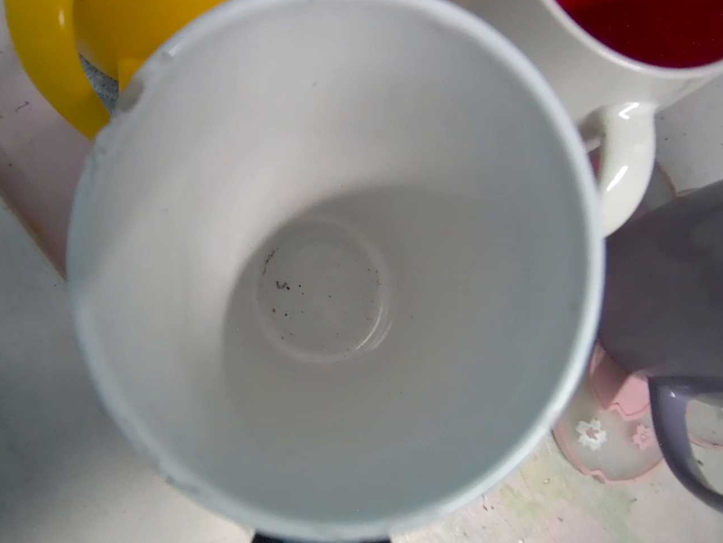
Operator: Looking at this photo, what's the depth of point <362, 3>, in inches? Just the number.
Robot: 2.4
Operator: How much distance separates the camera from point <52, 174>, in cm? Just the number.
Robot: 15.8
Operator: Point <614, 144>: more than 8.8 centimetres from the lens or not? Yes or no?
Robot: yes
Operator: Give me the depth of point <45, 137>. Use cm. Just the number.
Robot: 16.0
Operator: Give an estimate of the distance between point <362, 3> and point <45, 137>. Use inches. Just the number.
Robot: 6.9
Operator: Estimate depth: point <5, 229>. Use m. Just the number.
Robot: 0.149
